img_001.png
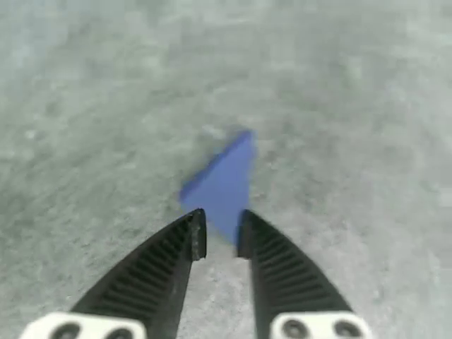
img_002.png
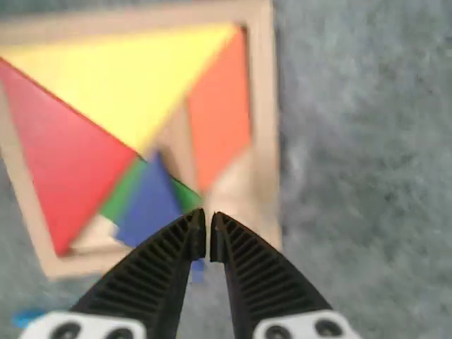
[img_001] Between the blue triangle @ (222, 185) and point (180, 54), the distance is 7 cm.
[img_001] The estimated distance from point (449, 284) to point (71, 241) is 30 cm.
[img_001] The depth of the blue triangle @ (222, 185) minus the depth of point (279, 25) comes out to 2 cm.
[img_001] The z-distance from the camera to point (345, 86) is 16 cm.
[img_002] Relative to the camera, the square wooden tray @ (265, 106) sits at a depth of 15 cm.
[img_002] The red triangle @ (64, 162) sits 15 cm from the camera.
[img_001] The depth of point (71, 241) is 15 cm.
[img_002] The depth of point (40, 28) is 13 cm.
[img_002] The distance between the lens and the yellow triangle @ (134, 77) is 14 cm.
